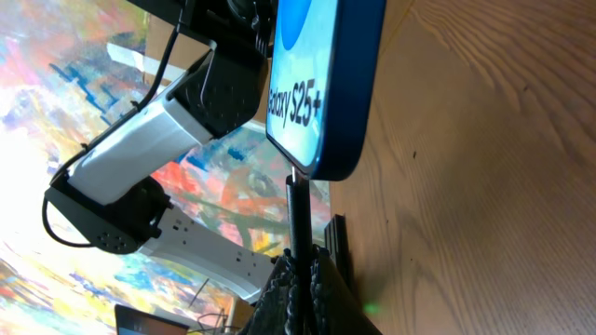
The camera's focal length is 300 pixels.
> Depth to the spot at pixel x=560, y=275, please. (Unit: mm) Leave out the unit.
243
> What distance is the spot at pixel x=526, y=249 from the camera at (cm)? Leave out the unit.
27.4
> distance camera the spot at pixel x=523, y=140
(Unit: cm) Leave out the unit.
31.4
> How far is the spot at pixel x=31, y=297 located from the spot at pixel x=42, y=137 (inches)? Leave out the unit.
53.5
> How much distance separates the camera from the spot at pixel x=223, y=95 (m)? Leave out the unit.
0.235
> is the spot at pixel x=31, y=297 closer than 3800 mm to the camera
yes
